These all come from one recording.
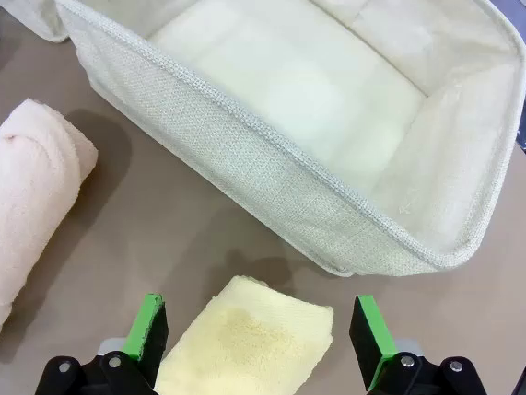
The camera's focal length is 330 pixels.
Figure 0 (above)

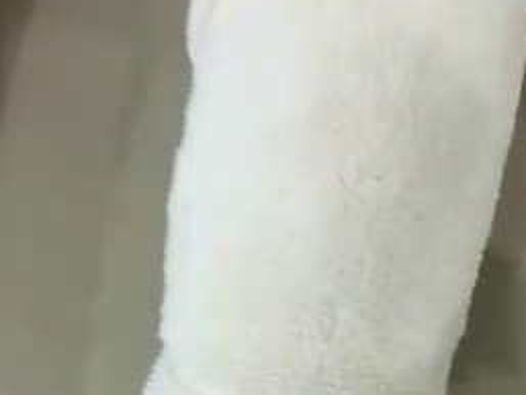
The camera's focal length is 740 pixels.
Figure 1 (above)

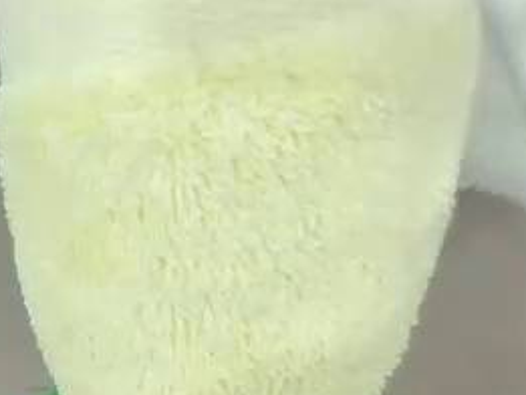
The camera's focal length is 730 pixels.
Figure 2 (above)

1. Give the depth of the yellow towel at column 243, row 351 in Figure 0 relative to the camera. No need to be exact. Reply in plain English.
From where the picture was taken, the yellow towel at column 243, row 351 in Figure 0 is about 169 mm away.
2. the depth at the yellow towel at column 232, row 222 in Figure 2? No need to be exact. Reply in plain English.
Seen from the camera, the yellow towel at column 232, row 222 in Figure 2 lies at a depth of 91 mm.
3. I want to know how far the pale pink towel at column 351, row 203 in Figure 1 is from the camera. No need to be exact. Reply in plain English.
The pale pink towel at column 351, row 203 in Figure 1 lies at roughly 127 mm from the camera.
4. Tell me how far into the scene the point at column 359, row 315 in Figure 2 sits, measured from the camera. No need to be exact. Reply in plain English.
The image puts the point at column 359, row 315 in Figure 2 at a depth of 101 mm.
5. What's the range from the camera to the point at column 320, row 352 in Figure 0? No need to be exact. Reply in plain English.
The distance from the camera to the point at column 320, row 352 in Figure 0 comes out to 178 mm.
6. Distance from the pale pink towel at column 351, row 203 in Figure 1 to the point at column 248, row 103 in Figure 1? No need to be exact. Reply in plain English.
The Euclidean distance from the point at column 248, row 103 in Figure 1 to the pale pink towel at column 351, row 203 in Figure 1 measures 26 mm.
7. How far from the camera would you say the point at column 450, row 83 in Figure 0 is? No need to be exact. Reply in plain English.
The image puts the point at column 450, row 83 in Figure 0 at a depth of 267 mm.
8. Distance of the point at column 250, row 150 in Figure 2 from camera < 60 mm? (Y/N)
N
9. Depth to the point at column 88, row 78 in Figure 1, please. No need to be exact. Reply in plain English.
From the look of it, the point at column 88, row 78 in Figure 1 is 224 mm from the camera.
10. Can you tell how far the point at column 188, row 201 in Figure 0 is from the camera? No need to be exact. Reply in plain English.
The distance from the camera to the point at column 188, row 201 in Figure 0 comes out to 239 mm.
